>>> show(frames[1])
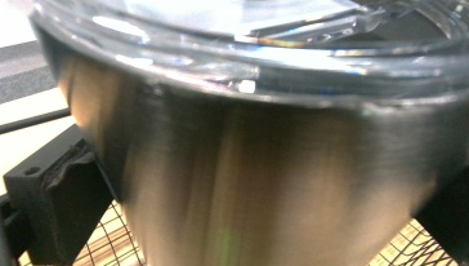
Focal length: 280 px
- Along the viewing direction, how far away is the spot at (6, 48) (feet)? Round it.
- I'd estimate 5 feet.
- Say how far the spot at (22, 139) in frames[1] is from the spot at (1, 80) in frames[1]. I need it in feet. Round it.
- Looks like 4 feet.
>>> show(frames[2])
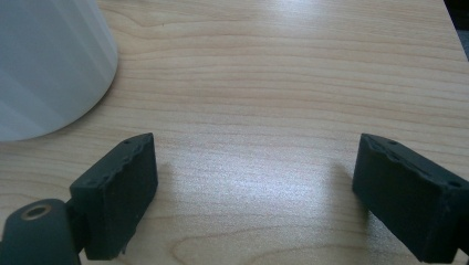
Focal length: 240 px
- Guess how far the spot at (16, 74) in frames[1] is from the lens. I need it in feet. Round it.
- I'd say 4 feet.
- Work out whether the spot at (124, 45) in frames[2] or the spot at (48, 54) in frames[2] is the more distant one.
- The spot at (124, 45) in frames[2] is farther.
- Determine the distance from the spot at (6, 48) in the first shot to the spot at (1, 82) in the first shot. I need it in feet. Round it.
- About 1 foot.
